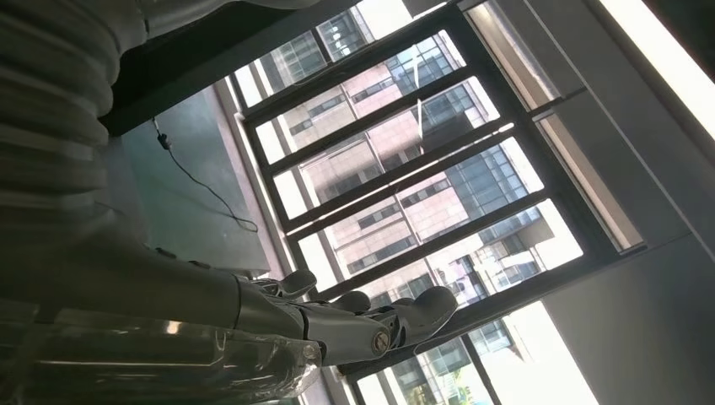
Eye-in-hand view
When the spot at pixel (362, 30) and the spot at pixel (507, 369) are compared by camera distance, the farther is the spot at pixel (362, 30).
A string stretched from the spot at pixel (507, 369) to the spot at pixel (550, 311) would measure 1.9 ft.
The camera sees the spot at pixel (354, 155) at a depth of 11.1 ft.
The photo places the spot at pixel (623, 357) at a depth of 8.5 ft.
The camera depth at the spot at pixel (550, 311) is 9.1 ft.
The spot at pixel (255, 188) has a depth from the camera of 10.6 ft.
